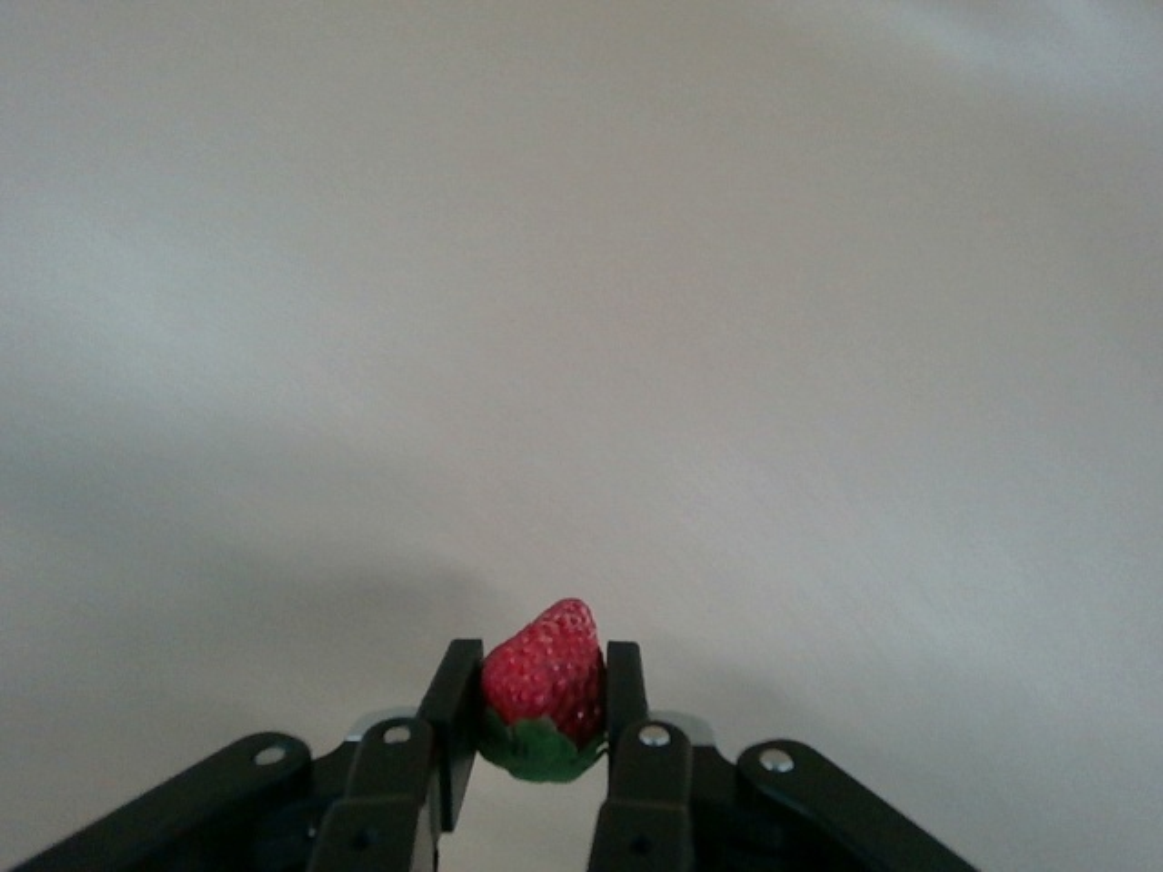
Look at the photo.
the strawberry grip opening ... 24 mm
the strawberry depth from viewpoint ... 134 mm
